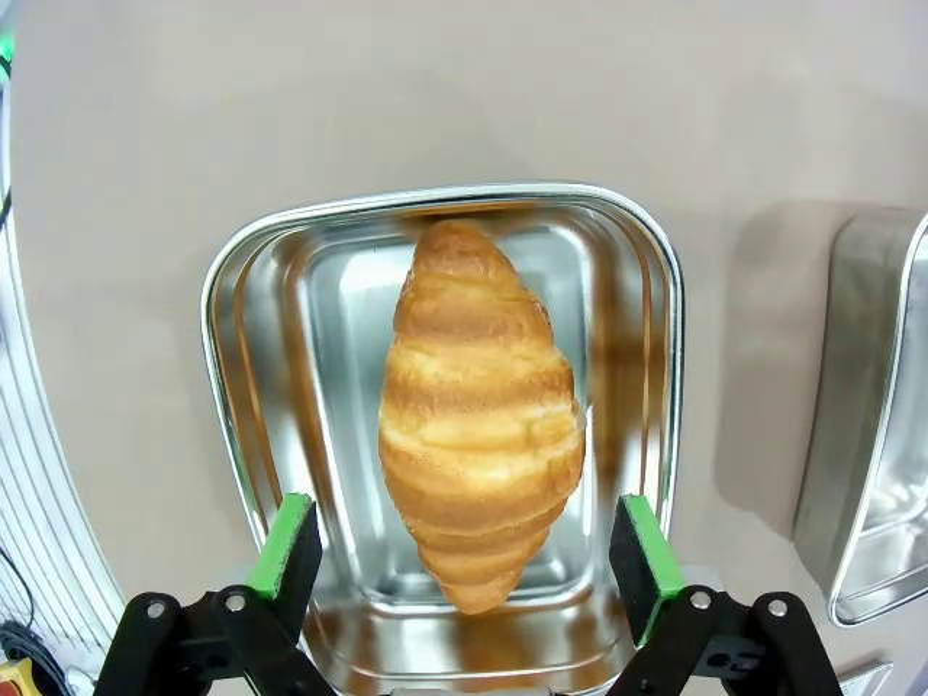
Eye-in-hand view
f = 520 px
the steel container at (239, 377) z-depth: 15 centimeters
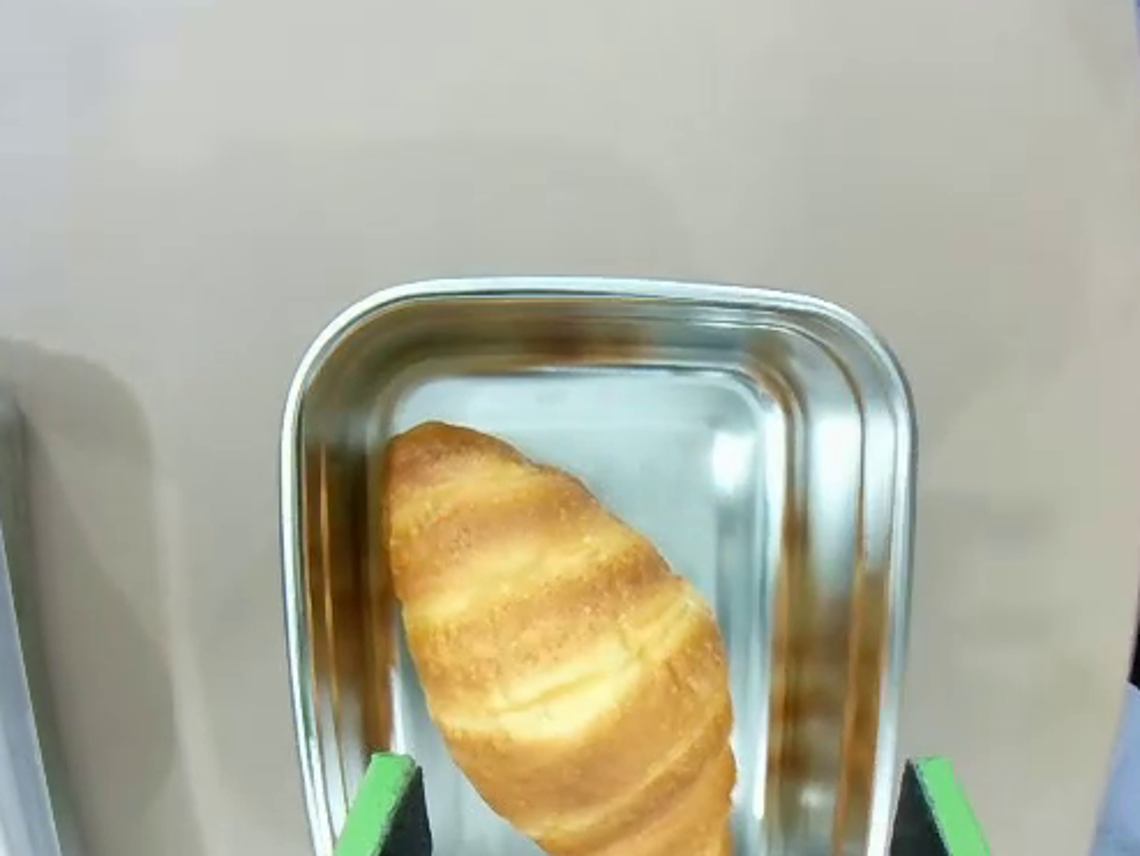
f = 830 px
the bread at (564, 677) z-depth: 17 centimeters
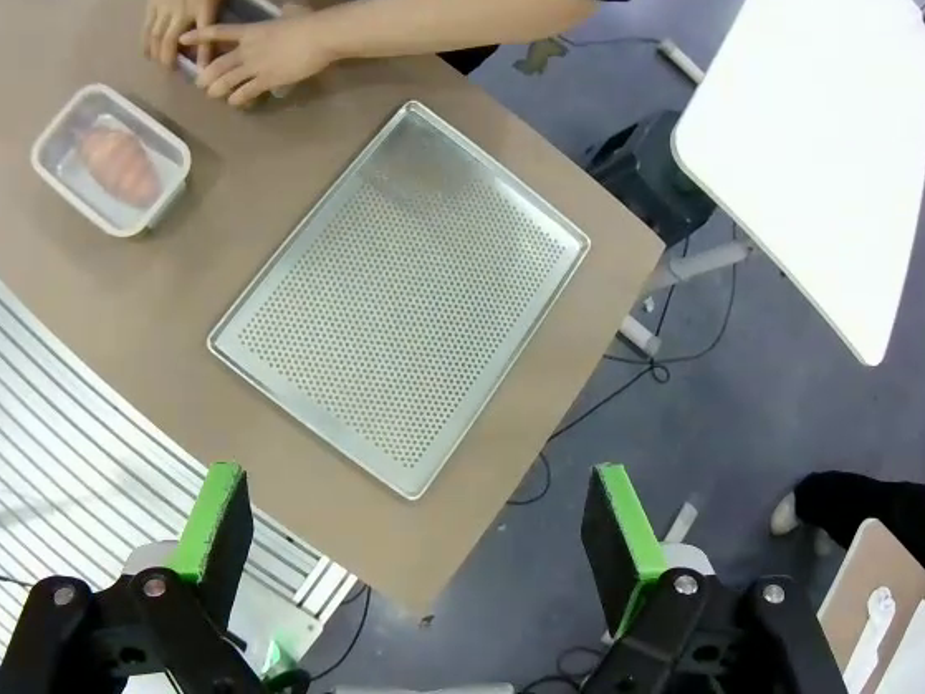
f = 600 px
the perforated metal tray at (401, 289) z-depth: 72 centimeters
